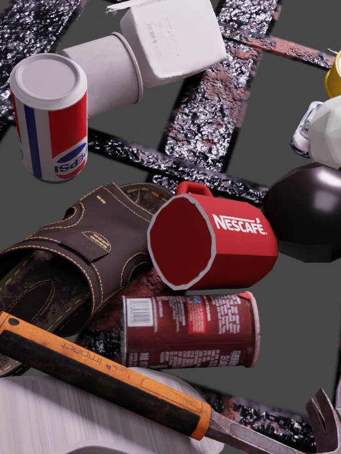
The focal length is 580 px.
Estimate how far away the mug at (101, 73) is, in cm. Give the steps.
Opposite edges: (92, 40), (115, 108)
Physical size ≈ 8.4 cm
Size in the image = √((115 - 92)² + (108 - 40)²) = 72 px
Distance = focal length × physical size / size in the image = 580 × 8.4 / 72 = 67.7 cm
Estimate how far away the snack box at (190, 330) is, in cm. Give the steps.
Opposite edges: (123, 331), (259, 329)
Physical size ≈ 12.6 cm
Size in the image = √((259 - 123)² + (331 - 329)²) = 136 px
Distance = focal length × physical size / size in the image = 580 × 12.6 / 136 = 53.7 cm
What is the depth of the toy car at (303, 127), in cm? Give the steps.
Opposite edges: (315, 101), (301, 156)
Physical size ≈ 7.1 cm
Size in the image = √((315 - 301)² + (156 - 101)²) = 57 px
Distance = focal length × physical size / size in the image = 580 × 7.1 / 57 = 72.2 cm
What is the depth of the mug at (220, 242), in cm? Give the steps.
Opposite edges: (147, 238), (276, 238)
Physical size ≈ 12.6 cm
Size in the image = 276 - 147 = 129 px
Distance = focal length × physical size / size in the image = 580 × 12.6 / 129 = 56.7 cm
